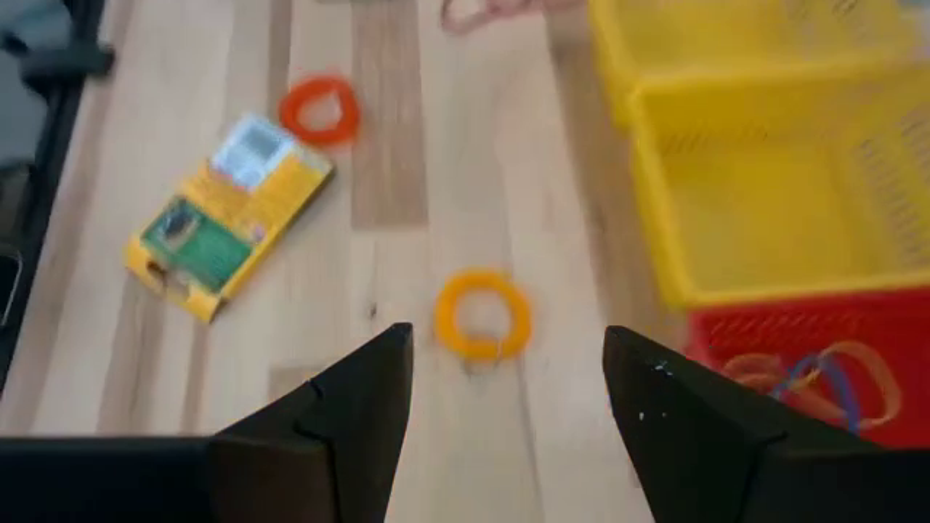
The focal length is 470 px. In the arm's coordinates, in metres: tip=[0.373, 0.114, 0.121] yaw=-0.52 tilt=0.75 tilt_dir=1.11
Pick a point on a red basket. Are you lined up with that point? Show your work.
Red basket: at (786, 329)
Where the gripper would land if lowered straight down: (502, 405)
Offset right in the image ≈ 0.128 m
Offset up in the image ≈ 0.028 m
Image right, in the arm's axes = (cos(yaw), sin(yaw)) = (cos(-0.52), sin(-0.52)) = (0.868, -0.497)
Image up, in the arm's axes = (-sin(yaw), cos(yaw)) = (0.497, 0.868)
Move = offset right · image right + offset up · image up = 0.128 · (0.868, -0.497) + 0.028 · (0.497, 0.868) = (0.125, -0.039) m
Goal = tip + move = (0.373, 0.114) + (0.125, -0.039) = (0.498, 0.075) m
Length of the move = √(0.125² + (-0.039)²) = 0.131 m
Lined up (within 0.02 m)? 0.131 ≥ 0.02, so no
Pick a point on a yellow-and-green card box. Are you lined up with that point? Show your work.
Yellow-and-green card box: at (195, 254)
Where the gripper would land if lowered straight down: (502, 405)
Offset right in the image ≈ -0.168 m
Offset up in the image ≈ 0.078 m
Image right, in the arm's axes = (cos(yaw), sin(yaw)) = (cos(-0.52), sin(-0.52)) = (0.868, -0.497)
Image up, in the arm's axes = (-sin(yaw), cos(yaw)) = (0.497, 0.868)
Move = offset right · image right + offset up · image up = -0.168 · (0.868, -0.497) + 0.078 · (0.497, 0.868) = (-0.107, 0.151) m
Goal = tip + move = (0.373, 0.114) + (-0.107, 0.151) = (0.266, 0.265) m
Length of the move = √((-0.107)² + 0.151²) = 0.185 m
Lined up (within 0.02 m)? 0.185 ≥ 0.02, so no
